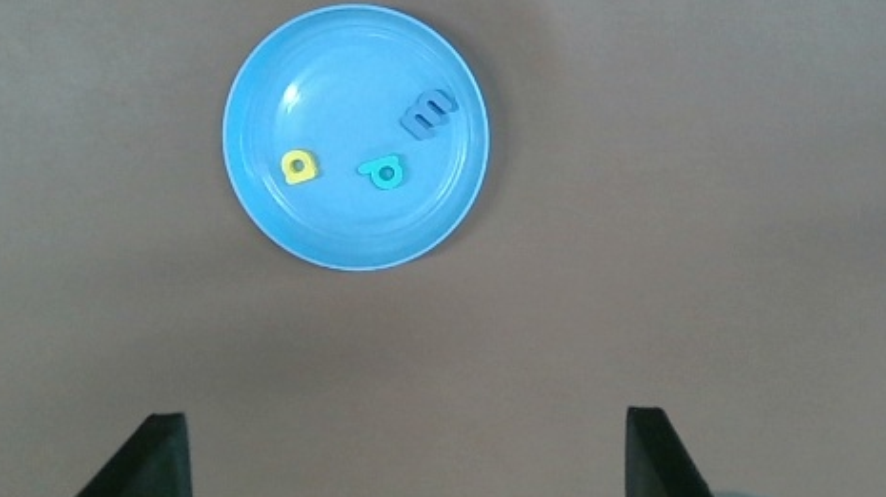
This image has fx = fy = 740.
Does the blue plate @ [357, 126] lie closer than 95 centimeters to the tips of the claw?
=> Yes.
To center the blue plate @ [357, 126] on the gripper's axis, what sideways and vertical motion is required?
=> 6.7 centimeters to the left / 4.1 centimeters up.
